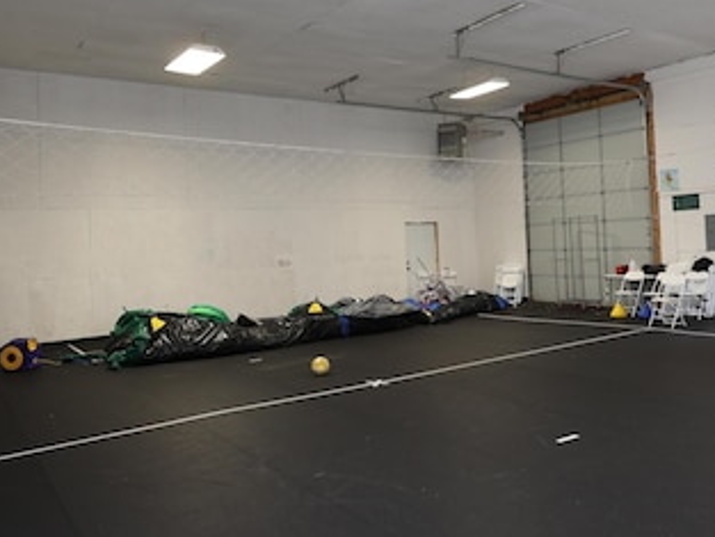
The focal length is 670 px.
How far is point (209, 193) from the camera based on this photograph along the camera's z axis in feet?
37.5

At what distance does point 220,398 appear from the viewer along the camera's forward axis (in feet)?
20.0

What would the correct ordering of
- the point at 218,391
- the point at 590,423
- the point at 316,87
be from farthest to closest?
the point at 316,87 → the point at 218,391 → the point at 590,423

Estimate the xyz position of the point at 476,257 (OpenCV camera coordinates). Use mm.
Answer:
(2554, -250, 13943)

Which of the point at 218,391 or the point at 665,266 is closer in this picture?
the point at 218,391

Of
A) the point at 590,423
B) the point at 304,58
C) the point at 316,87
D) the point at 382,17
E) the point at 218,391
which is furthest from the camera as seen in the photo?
the point at 316,87

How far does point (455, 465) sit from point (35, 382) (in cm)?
517

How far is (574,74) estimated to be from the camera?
33.0ft

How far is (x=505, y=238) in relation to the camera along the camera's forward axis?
13180mm

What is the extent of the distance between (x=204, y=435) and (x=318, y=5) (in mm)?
4705

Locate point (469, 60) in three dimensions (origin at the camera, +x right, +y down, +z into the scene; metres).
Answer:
(1.62, -2.98, 9.31)

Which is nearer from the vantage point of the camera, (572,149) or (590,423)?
(590,423)

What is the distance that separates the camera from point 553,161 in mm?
11987

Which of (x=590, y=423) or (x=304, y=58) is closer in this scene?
(x=590, y=423)

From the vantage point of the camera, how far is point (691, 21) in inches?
296

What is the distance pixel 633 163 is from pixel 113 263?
819cm

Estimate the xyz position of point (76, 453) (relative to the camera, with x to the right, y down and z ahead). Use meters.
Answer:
(-1.71, 1.15, 4.79)

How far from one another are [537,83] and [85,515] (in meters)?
9.32

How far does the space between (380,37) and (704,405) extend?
595 cm

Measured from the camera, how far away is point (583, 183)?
452 inches

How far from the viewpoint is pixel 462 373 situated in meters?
6.35

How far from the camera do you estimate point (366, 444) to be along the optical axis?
440 cm

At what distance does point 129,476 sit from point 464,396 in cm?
245
